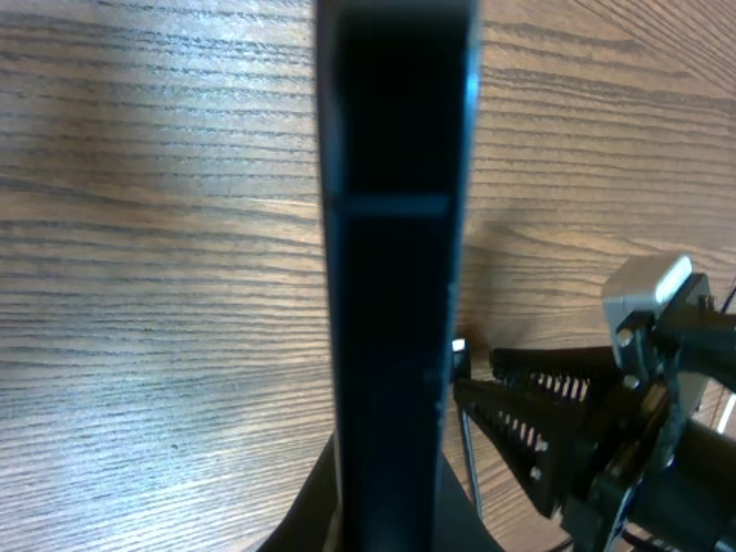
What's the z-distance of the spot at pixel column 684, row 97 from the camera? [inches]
Maybe 13.5 inches.
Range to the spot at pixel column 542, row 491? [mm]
Roughly 239 millimetres from the viewpoint.
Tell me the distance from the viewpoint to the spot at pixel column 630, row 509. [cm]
The spot at pixel column 630, row 509 sits about 21.2 centimetres away.
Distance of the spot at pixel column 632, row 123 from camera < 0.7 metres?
Yes
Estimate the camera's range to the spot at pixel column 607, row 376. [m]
0.245 metres from the camera.
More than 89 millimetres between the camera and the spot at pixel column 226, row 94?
Yes
